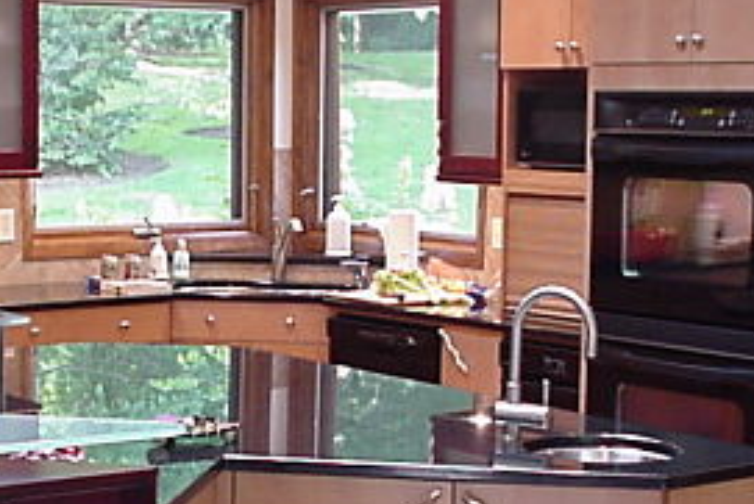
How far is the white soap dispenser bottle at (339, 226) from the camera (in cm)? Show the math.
Edges: (338, 194), (338, 257)
True size ≈ 24.3 cm
Apparent size = 257 - 194 = 63 px
Focal length ≈ 1960 px
Depth = focal length × true size / apparent size = 1960 × 24.3 / 63 = 756.0 cm
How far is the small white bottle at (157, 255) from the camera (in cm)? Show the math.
Edges: (156, 232), (159, 280)
True size ≈ 18.2 cm
Apparent size = √((159 - 156)² + (280 - 232)²) = 48 px
Depth = focal length × true size / apparent size = 1960 × 18.2 / 48 = 743.2 cm
